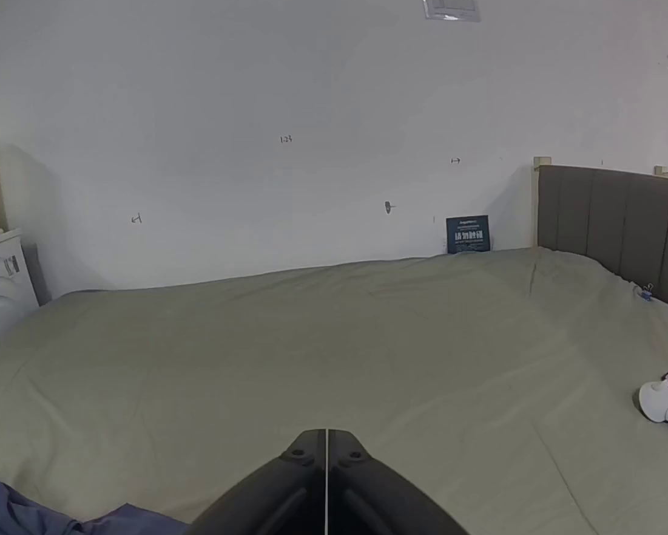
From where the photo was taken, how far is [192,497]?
32.9 centimetres

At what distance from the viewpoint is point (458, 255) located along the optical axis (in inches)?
47.89

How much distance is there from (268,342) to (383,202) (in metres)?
0.733

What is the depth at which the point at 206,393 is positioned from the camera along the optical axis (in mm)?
534

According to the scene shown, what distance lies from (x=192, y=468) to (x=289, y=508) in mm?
410

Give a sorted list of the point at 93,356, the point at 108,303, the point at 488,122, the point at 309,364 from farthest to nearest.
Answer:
the point at 488,122
the point at 108,303
the point at 93,356
the point at 309,364

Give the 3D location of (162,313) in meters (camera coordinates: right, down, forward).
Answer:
(-0.500, 0.129, 0.918)

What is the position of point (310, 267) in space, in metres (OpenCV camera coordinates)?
(-0.086, 0.000, 1.281)

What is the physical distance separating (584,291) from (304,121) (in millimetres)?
1014

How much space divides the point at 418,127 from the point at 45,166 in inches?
62.32

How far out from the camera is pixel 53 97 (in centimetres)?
105.5

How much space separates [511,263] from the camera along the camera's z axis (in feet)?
3.306

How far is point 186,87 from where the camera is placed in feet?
3.590

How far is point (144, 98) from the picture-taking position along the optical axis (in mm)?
1095

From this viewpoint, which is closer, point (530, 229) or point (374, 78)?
point (374, 78)

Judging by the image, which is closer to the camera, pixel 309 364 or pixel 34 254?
pixel 309 364

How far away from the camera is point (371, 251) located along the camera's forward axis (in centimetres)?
127.4

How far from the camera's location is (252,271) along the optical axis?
4.213ft

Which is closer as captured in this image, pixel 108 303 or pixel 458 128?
pixel 108 303

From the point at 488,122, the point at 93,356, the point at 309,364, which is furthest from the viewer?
the point at 488,122

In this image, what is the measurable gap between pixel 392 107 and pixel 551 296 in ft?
2.698

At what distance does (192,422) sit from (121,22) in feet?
4.887

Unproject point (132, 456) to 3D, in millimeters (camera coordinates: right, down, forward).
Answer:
(-288, 265, 387)
